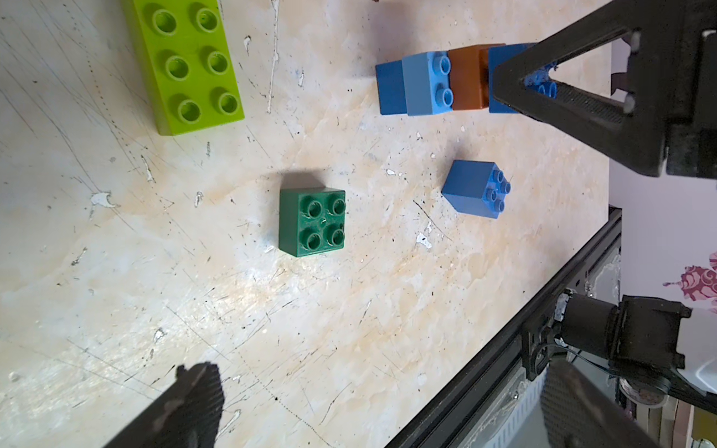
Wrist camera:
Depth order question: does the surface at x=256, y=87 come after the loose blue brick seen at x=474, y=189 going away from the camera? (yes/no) no
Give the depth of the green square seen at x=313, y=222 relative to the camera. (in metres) The camera is 0.201 m from the green square seen at x=313, y=222.
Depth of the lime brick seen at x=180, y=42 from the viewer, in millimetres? The depth is 144 mm.
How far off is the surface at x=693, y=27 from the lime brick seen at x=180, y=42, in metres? Somewhere around 0.185 m.
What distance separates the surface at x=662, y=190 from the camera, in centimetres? Roughly 63.4 cm from the viewpoint.
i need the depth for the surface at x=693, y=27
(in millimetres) Close to 110 mm.
